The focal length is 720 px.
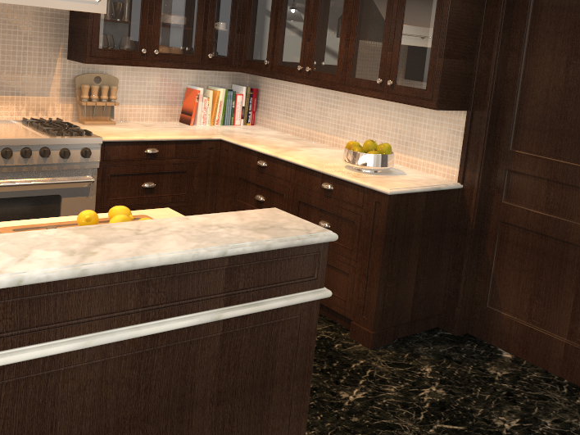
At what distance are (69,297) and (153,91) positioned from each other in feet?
12.5

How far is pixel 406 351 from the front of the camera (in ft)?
13.4

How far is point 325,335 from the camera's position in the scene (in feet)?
13.8

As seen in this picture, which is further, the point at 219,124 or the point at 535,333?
the point at 219,124

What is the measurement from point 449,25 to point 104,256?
267 cm

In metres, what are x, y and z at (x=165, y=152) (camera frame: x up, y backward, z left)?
(0.44, -4.91, 0.83)

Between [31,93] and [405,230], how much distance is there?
2.66m

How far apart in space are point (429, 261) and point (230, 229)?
2.31 meters

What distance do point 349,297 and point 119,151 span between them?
1.76 meters

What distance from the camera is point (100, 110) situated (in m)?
5.12

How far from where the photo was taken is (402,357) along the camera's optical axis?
4011 mm

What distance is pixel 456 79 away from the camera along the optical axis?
400 centimetres

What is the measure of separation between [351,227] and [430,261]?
52cm

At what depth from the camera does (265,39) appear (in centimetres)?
515

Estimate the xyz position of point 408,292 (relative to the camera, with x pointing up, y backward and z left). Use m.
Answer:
(-0.43, -4.19, -0.68)

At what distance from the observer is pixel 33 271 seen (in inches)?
66.9

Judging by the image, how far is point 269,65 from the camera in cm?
514

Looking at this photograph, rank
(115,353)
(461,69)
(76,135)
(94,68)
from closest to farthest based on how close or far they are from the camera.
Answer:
(115,353)
(461,69)
(76,135)
(94,68)

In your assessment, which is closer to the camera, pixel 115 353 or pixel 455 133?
pixel 115 353

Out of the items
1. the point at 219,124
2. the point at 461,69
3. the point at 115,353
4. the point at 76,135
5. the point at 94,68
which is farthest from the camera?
the point at 219,124

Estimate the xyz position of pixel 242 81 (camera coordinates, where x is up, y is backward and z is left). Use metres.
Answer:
(1.11, -5.84, 0.39)

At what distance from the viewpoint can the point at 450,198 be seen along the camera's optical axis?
4.22 meters

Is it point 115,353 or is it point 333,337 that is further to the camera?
point 333,337
